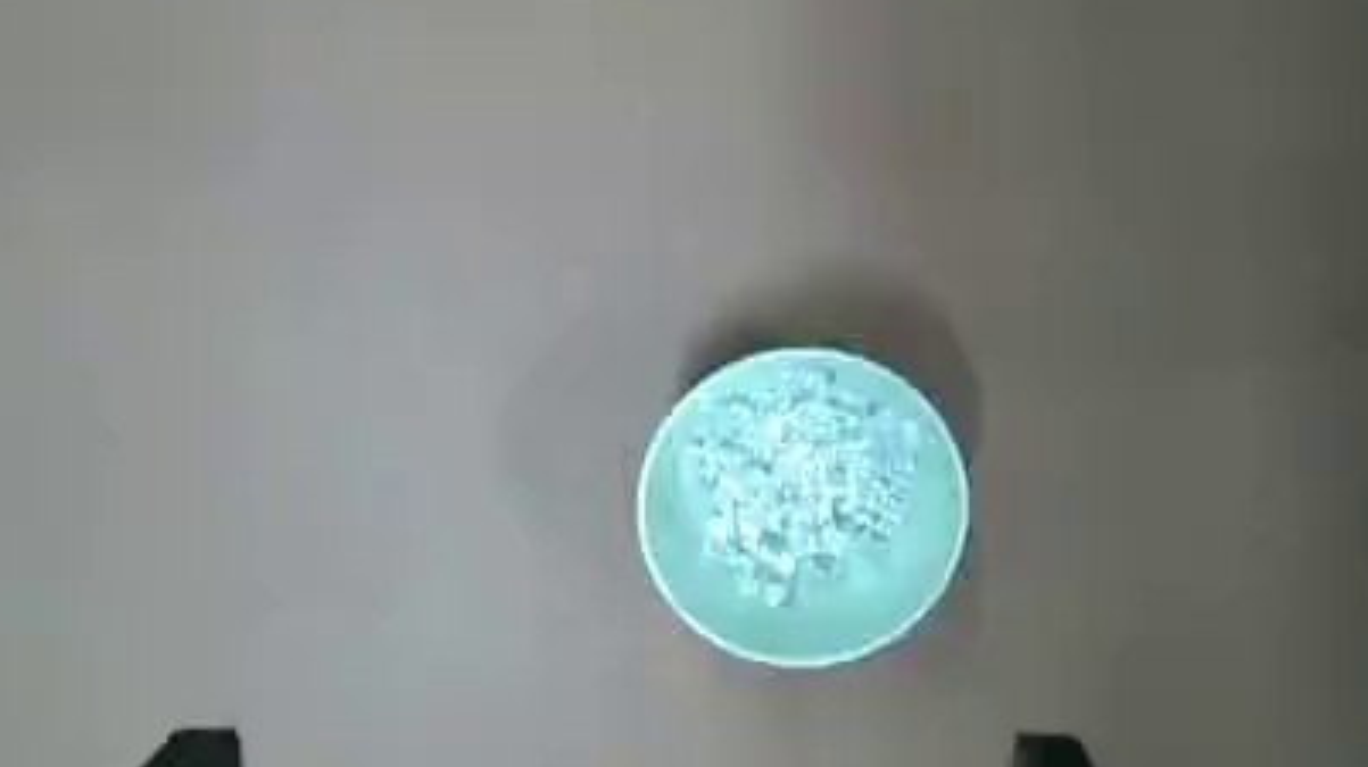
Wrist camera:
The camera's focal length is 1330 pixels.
How wide is the bowl seen at (806, 509), so I know how far to open the claw in millimetres? 138 millimetres
